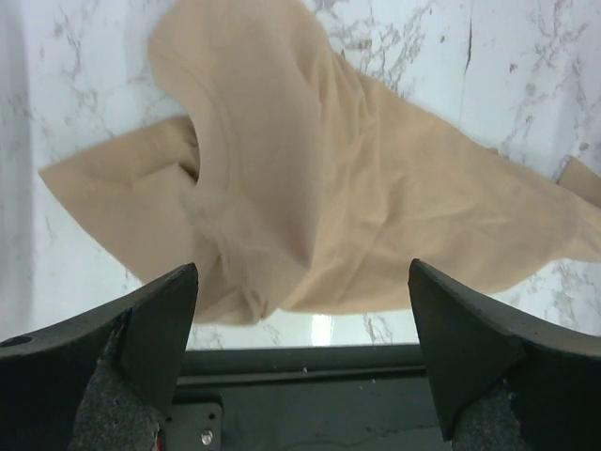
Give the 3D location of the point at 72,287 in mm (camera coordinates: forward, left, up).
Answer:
(323, 206, -53)

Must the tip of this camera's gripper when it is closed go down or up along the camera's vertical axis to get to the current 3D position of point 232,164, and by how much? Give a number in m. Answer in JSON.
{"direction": "up", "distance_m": 0.068}

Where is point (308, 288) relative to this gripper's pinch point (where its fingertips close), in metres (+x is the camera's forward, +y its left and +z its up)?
(0.199, -0.004, -0.040)

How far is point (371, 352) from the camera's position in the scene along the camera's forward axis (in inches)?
15.52

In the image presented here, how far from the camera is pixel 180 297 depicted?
0.422 ft

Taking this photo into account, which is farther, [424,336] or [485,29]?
[485,29]

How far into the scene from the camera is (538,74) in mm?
385

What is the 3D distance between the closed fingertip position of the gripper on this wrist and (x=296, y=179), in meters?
0.133

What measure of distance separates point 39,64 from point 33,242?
14.7cm

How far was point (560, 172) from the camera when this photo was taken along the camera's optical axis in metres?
0.409

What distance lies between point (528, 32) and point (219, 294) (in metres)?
0.403

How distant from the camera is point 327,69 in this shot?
311mm

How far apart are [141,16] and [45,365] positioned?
1.066 ft

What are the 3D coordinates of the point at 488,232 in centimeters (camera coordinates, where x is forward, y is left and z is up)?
(36.6, -18.3, -0.6)

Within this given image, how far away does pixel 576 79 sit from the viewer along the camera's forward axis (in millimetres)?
395

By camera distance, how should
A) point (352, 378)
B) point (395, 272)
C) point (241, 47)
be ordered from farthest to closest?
point (352, 378) > point (395, 272) > point (241, 47)

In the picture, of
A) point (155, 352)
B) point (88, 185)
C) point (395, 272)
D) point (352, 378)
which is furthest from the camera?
point (352, 378)

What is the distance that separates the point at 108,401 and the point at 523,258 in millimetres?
373

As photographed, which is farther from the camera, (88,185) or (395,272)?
(395,272)

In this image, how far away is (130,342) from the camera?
3.64 inches

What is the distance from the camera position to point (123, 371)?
0.090 meters

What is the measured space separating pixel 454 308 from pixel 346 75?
27.3cm

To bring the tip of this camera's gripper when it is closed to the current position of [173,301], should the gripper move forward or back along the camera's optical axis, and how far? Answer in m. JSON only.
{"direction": "back", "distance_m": 0.028}

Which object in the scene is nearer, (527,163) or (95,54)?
(95,54)

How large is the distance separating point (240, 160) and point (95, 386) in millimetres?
228

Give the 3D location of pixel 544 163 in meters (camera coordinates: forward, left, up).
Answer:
(0.403, -0.264, 0.071)

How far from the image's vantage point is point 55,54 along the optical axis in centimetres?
29.4
